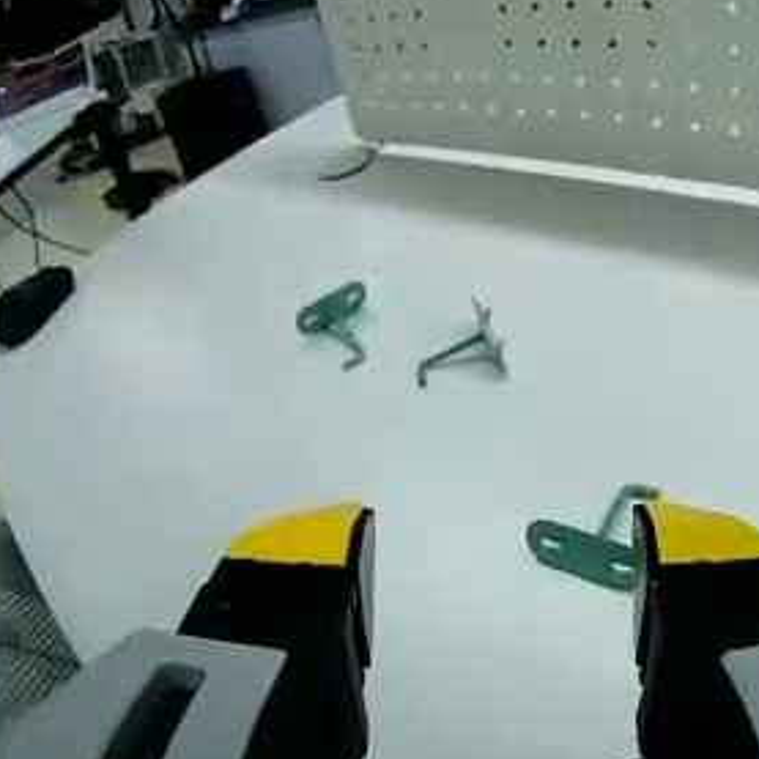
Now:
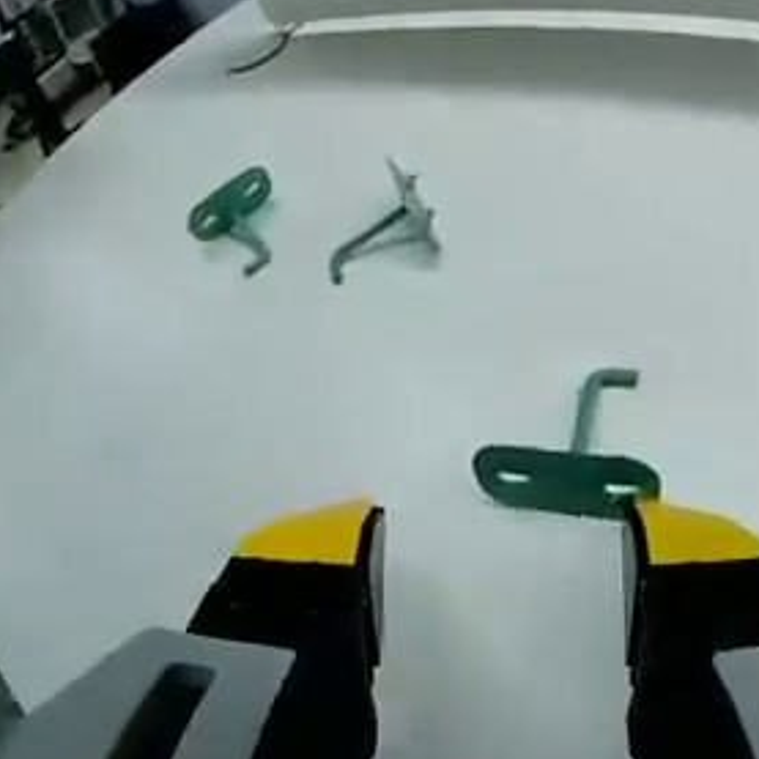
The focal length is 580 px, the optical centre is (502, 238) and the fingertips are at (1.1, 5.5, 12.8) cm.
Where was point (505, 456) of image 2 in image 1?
[548, 528]
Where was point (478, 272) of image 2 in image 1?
[539, 393]
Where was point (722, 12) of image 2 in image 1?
out of view
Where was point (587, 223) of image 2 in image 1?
[629, 364]
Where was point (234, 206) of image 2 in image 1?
[335, 310]
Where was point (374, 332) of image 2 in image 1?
[447, 432]
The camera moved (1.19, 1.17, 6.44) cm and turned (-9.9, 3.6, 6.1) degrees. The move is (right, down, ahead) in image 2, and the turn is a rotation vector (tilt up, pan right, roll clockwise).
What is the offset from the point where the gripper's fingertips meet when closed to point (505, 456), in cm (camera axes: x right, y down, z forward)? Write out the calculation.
Same point in image 1: (548, 528)
Lens distortion: too large to triangulate
Estimated depth ≈ 13.3 cm
Right of the camera ≈ 0.1 cm
Down from the camera ≈ 5.3 cm
Offset = (right, down, depth) − fingertips = (0.1, 5.3, 13.3) − (1.1, 5.5, 12.8) = (-1.0, -0.2, 0.5) cm
Between the fingers? maybe
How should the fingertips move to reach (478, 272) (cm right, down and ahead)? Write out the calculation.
Same point in image 1: (539, 393)
Lens distortion: too large to triangulate
Estimated depth ≈ 19.9 cm
Right of the camera = (x − centre x) × depth / focal length = (478 − 502) × 19.9 / 580 = -0.8 cm
Down from the camera = (y − centre y) × depth / focal length = (272 − 238) × 19.9 / 580 = 1.2 cm
Offset = (right, down, depth) − fingertips = (-0.8, 1.2, 19.9) − (1.1, 5.5, 12.8) = (-1.9, -4.3, 7.1) cm
Between the fingers? no
